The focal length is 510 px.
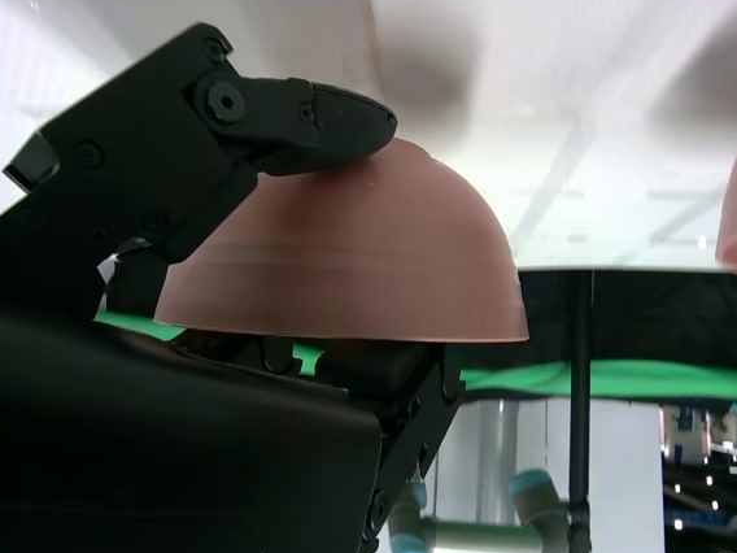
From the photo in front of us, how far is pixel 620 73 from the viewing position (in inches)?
7.26

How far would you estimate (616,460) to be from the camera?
1.505 meters

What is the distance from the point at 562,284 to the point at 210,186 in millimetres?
690

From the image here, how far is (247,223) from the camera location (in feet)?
0.394

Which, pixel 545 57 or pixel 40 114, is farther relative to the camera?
pixel 40 114

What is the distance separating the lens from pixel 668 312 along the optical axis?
2.064 feet

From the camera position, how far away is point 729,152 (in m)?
0.239

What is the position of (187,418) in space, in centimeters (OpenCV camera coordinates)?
(-2.2, 1.7, 6.3)

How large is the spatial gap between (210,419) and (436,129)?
197 mm

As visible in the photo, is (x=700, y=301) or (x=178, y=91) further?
(x=700, y=301)

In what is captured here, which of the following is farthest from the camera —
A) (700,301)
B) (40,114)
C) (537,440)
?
(537,440)

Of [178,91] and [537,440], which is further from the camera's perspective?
[537,440]

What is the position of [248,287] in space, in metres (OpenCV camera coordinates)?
(-0.027, 0.002, 0.115)

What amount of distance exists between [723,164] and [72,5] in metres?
0.290

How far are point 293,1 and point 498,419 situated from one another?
140.0 centimetres

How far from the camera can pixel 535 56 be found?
17.9 cm

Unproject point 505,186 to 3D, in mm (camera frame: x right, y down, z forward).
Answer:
(80, -53, 297)

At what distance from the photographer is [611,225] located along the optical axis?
358 millimetres

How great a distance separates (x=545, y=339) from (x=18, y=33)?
66.5 centimetres

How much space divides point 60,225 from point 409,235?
0.228 ft

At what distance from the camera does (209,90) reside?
3.18 inches

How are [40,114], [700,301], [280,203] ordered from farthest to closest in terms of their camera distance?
1. [700,301]
2. [40,114]
3. [280,203]

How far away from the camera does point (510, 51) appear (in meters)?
0.176
